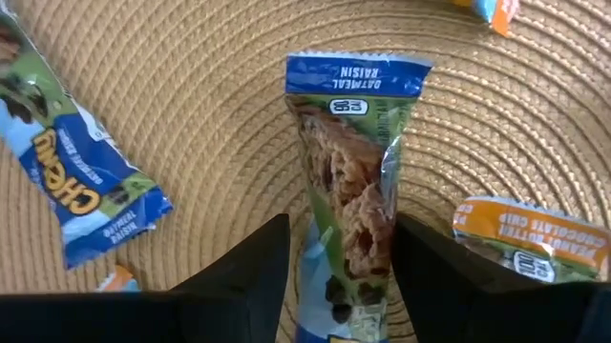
Query: Of the oatmeal raisin bar at [352, 181] and pixel [196, 85], which is a longer way from the camera?
Result: Pixel [196, 85].
Query: Distance of pixel [149, 21] from the lens? In metres, please. Roughly is fine.
Result: 0.11 meters.
Query: Tell me the distance from the camera to pixel [17, 126]. In metres, please. Roughly is fine.
Result: 0.11 meters.
Query: Find out if pixel [9, 233] is farther than 0.2 meters from the camera
True or false?
Result: False.
